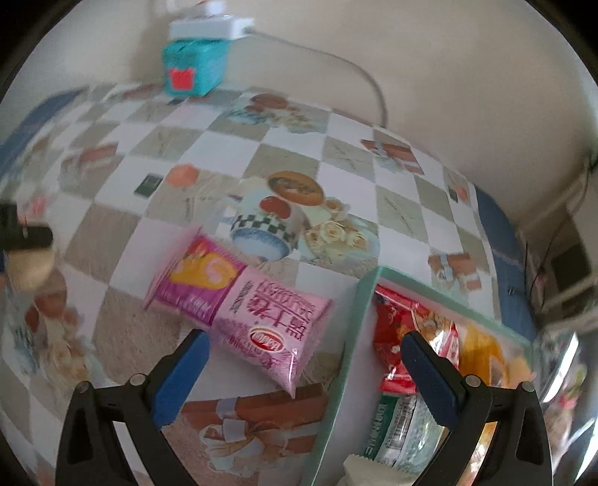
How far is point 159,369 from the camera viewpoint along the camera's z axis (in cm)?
6.7

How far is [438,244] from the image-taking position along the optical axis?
22.9cm

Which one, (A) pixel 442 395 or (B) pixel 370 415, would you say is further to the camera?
(B) pixel 370 415

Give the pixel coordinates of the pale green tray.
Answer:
[351, 336]

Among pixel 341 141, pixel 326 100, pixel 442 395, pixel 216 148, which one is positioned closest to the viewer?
pixel 442 395

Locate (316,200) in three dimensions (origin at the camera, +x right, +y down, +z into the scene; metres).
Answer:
(0.012, -0.057, 0.203)

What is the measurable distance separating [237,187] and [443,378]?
193mm

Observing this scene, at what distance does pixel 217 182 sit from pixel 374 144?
222 millimetres

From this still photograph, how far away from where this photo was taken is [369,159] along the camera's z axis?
260 mm

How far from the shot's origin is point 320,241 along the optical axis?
0.605ft

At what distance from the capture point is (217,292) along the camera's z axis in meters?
0.109

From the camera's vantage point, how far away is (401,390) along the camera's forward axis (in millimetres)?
111

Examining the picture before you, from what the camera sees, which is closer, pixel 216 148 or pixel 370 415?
pixel 370 415

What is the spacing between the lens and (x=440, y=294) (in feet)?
0.533

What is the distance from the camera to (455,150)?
12.48 inches

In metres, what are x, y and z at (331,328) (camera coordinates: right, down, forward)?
(0.020, 0.046, 0.157)

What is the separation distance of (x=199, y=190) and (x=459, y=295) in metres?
0.278

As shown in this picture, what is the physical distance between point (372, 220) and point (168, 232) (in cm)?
18.1
